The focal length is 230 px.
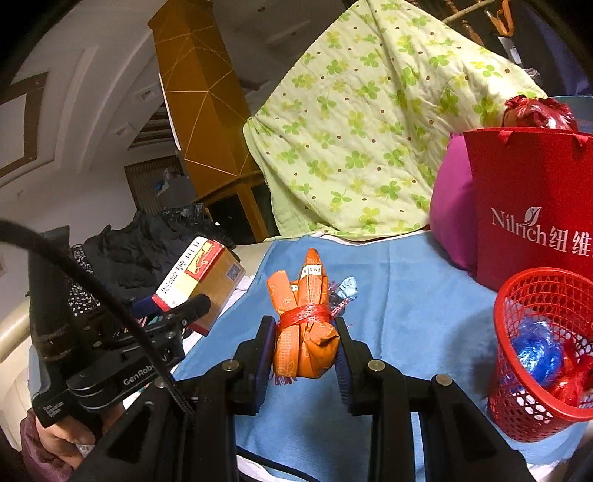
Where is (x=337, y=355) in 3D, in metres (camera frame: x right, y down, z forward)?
(0.018, 0.044, 0.102)

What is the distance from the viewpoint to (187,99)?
99.9cm

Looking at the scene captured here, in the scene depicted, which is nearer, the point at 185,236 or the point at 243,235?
the point at 185,236

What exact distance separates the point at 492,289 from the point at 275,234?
1165 mm

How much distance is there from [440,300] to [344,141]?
91.8 cm

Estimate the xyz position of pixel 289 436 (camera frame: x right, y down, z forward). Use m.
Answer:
(-0.015, 0.264, 0.271)

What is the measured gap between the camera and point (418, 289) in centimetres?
48.1

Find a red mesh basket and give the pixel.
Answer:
(549, 297)

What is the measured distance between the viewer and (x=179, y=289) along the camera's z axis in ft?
0.610

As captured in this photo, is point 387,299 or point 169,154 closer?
point 387,299

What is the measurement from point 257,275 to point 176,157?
14.030 feet

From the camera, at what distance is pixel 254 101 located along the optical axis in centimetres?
326.4

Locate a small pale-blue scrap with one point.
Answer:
(348,287)

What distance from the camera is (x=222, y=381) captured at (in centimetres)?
6.9

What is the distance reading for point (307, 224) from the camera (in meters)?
1.249

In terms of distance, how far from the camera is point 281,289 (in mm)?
136

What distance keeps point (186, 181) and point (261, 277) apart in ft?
11.558

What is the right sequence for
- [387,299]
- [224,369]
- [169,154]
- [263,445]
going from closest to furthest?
1. [224,369]
2. [263,445]
3. [387,299]
4. [169,154]

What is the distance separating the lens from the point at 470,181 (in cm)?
40.3
